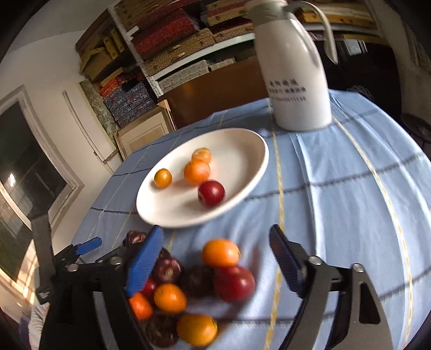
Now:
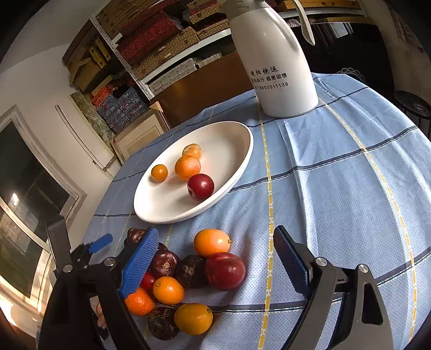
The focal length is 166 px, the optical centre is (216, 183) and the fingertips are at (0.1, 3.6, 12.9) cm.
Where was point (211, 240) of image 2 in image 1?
[220, 250]
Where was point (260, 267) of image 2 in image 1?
[268, 281]
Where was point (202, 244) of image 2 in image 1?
[210, 253]
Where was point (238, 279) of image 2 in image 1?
[247, 292]
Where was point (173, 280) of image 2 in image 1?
[177, 288]
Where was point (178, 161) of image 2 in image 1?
[189, 164]
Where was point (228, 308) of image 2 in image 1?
[234, 320]
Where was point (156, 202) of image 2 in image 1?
[161, 204]
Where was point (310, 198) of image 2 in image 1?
[320, 215]
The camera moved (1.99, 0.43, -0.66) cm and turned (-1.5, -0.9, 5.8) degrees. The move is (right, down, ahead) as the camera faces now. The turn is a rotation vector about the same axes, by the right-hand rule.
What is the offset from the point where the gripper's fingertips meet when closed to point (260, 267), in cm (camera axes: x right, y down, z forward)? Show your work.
Same point in image 1: (268, 281)
Lens distortion: too large to triangulate
Depth by eye ~ 14.7 cm
Right of the camera ~ 4.4 cm
Down from the camera ~ 8.4 cm
From the fingertips = (right, down, depth) - fingertips = (4.4, 8.4, 14.7) - (0.1, 3.6, 12.9) = (4.3, 4.8, 1.8) cm
Is that point where the fingertips would close? no
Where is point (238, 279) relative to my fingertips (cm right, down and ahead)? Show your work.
Same point in image 1: (247, 292)
Lens distortion: too large to triangulate
Depth by eye ~ 12.8 cm
Right of the camera ~ 1.9 cm
Down from the camera ~ 8.5 cm
From the fingertips = (right, down, depth) - fingertips = (1.9, 8.5, 12.8) - (0.1, 3.6, 12.9) = (1.8, 4.9, -0.1) cm
Is that point where the fingertips would close? no
